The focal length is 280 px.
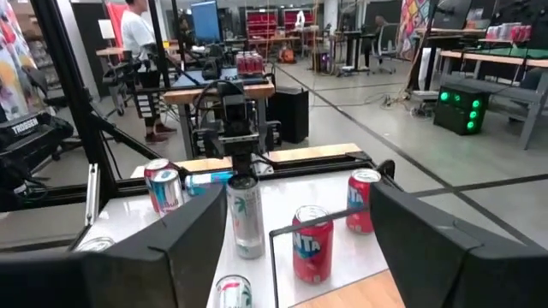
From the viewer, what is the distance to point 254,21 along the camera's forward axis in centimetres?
459.6

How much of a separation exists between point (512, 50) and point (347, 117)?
74.89 inches

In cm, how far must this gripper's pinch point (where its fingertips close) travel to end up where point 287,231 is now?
23.0

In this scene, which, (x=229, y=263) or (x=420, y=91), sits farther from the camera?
(x=420, y=91)

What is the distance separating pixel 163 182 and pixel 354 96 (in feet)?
14.979

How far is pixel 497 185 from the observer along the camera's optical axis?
2.249 metres

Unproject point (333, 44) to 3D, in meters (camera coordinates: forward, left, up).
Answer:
(5.146, -1.155, 2.036)

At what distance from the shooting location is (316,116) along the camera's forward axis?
4036 millimetres

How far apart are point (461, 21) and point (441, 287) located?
15.875 ft

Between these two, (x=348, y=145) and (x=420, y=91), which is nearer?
(x=348, y=145)

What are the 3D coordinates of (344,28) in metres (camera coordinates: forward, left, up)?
(5.166, -1.369, 2.335)

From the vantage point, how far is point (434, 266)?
0.073 m

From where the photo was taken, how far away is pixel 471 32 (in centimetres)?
347.9

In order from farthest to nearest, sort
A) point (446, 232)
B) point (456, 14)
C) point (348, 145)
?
point (456, 14)
point (348, 145)
point (446, 232)

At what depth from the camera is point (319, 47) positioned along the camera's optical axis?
5340 millimetres

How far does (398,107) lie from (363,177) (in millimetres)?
4250

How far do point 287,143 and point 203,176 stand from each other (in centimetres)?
234.4

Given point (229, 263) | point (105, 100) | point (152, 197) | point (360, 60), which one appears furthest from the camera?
point (360, 60)

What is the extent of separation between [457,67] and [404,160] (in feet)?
6.604

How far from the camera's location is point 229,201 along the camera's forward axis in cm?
50.0

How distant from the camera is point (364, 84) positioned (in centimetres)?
519.5

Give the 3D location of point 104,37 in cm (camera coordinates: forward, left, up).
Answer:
(415.4, 250.4, 175.7)

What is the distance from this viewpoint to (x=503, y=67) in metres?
3.164

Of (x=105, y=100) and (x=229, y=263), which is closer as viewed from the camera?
(x=229, y=263)

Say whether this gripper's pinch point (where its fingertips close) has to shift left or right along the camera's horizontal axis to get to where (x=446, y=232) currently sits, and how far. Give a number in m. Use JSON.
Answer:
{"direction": "right", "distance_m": 0.034}

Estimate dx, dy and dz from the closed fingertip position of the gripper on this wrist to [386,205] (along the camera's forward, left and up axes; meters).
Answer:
(-0.013, -0.029, 0.001)

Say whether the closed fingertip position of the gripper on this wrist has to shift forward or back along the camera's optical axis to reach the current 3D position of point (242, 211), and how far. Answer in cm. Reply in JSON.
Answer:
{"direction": "forward", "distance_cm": 38.7}
